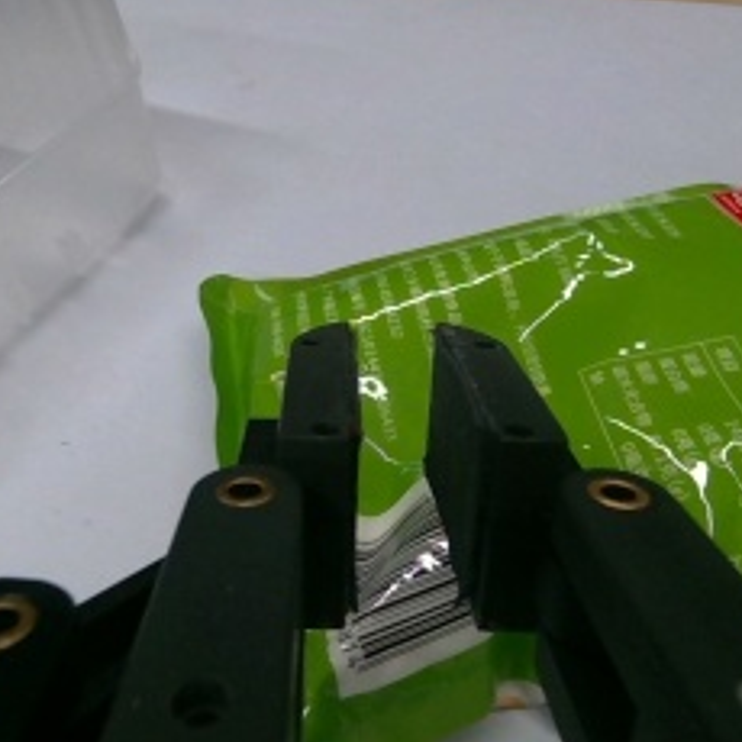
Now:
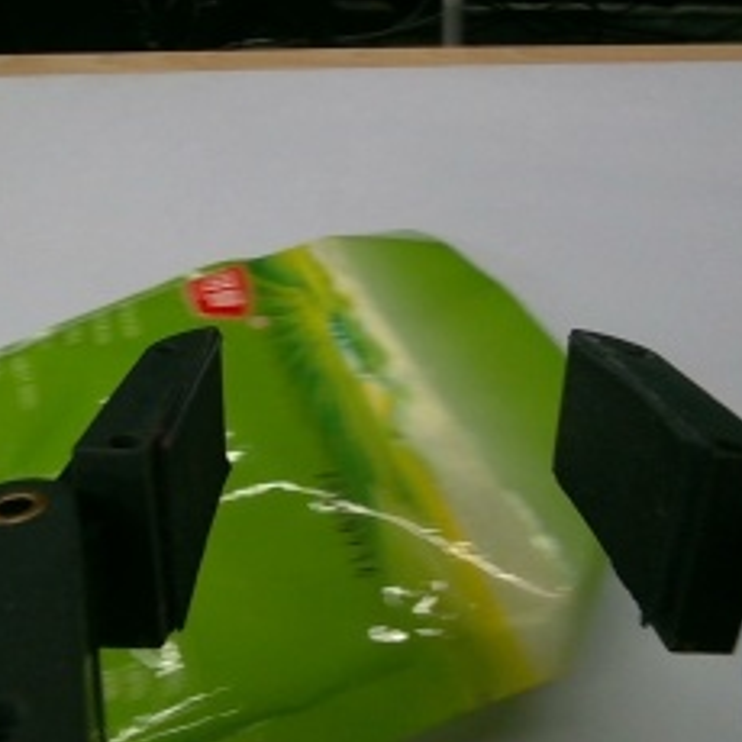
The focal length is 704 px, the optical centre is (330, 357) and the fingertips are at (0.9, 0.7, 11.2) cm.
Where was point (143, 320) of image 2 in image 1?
[679, 223]
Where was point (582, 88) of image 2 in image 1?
out of view
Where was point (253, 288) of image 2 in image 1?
out of view
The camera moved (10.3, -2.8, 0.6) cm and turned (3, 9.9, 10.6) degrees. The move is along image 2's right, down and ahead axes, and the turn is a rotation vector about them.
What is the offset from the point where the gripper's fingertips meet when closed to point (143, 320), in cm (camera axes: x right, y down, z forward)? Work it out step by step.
In image 1: (679, 223)
Lens distortion: small
Corrected for the turn = (679, 223) rotated by (-3, -9.9, -10.6) degrees = (512, 221)
Disparity in x = 512 - 143 = 369 px
Pixels from centre = 512 - 330 = 182 px
Depth = (focal length · move right - pixels from centre · move ahead) / disparity = (704 · 10.3 - 182 · 0.6) / 369 = (7251.2 - 109.2) / 369 = 7142 / 369 = 19.4 cm
Right of the camera = (x - centre x) · depth / focal length = (143 - 330) · 19.4 / 704 = -5.2 cm
Down from the camera = (y - centre y) · depth / focal length = (320 - 357) · 19.4 / 704 = -1.0 cm
Offset = (right, down, depth) - fingertips = (-5.2, -1.0, 19.4) - (0.9, 0.7, 11.2) = (-6.1, -1.7, 8.2) cm
Would closing now pinch that exact spot? no
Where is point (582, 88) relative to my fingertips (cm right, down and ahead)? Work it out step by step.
In image 1: out of view, so can't triangulate
Depth ≈ 31.7 cm
Right of the camera = (x - centre x) · depth / focal length = (582 - 330) · 31.7 / 704 = 11.3 cm
Down from the camera = (y - centre y) · depth / focal length = (88 - 357) · 31.7 / 704 = -12.1 cm
Offset = (right, down, depth) - fingertips = (11.3, -12.1, 31.7) - (0.9, 0.7, 11.2) = (10.4, -12.8, 20.5) cm
Would closing now pinch that exact spot? no
